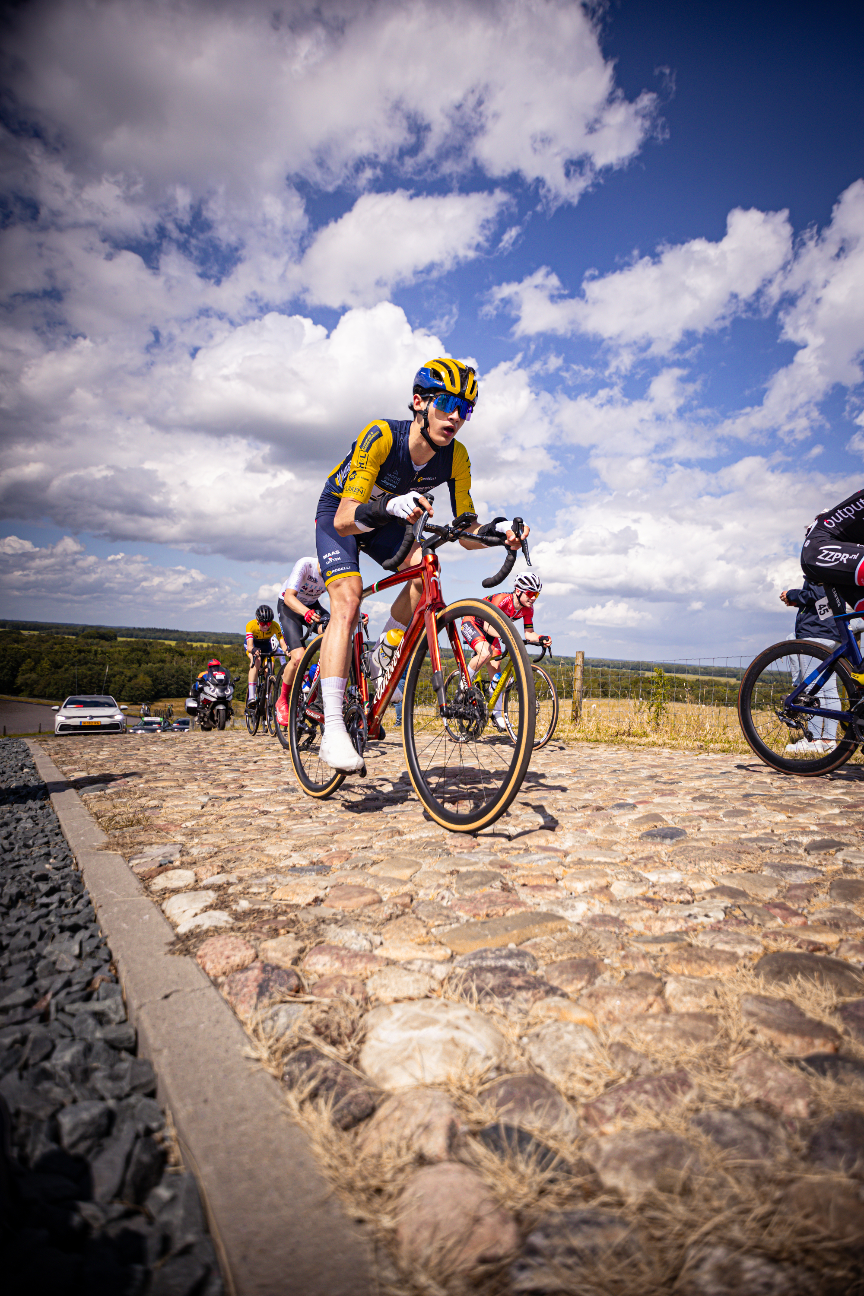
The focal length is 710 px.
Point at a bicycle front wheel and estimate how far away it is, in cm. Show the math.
Pixel: (466, 734)
Opposite edges: (464, 830), (469, 599)
Apparent size = √((469 - 464)² + (830 - 599)²) = 231 px
Actual size ≈ 70.8 cm
Distance from the camera = focal length × actual size / apparent size = 710 × 70.8 / 231 = 217.6 cm
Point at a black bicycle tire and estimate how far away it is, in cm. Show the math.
Pixel: (518, 749)
Opposite edges: (464, 830), (479, 601)
Apparent size = √((479 - 464)² + (830 - 601)²) = 229 px
Actual size ≈ 61.9 cm
Distance from the camera = focal length × actual size / apparent size = 710 × 61.9 / 229 = 191.9 cm
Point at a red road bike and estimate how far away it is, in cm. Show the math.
Pixel: (428, 713)
Opposite edges: (435, 822), (446, 526)
Apparent size = √((446 - 435)² + (822 - 526)²) = 296 px
Actual size ≈ 91.7 cm
Distance from the camera = focal length × actual size / apparent size = 710 × 91.7 / 296 = 220.0 cm
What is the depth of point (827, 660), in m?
2.771
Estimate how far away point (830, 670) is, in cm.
278.4
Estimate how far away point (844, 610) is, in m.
2.777
